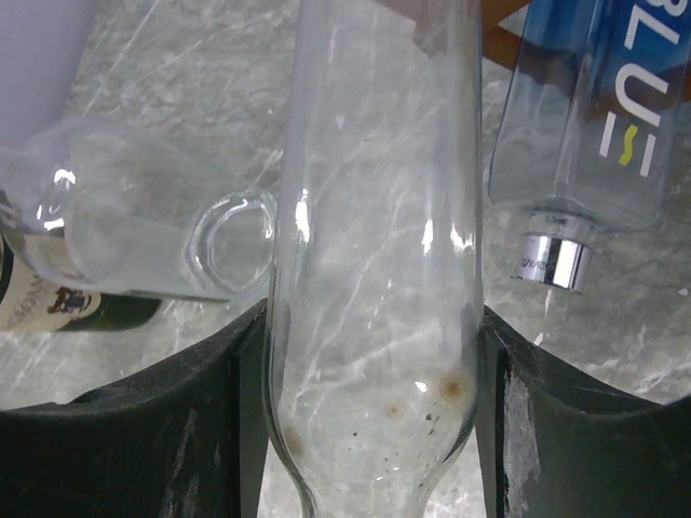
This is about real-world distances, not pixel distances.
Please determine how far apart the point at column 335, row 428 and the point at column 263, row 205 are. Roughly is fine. 28 cm
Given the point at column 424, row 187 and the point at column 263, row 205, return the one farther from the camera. The point at column 263, row 205
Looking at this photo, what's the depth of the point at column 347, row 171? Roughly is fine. 12 cm
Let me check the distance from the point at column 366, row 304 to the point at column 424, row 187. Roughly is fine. 3 cm
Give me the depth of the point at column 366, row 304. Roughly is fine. 11 cm
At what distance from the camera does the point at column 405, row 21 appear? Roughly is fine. 12 cm
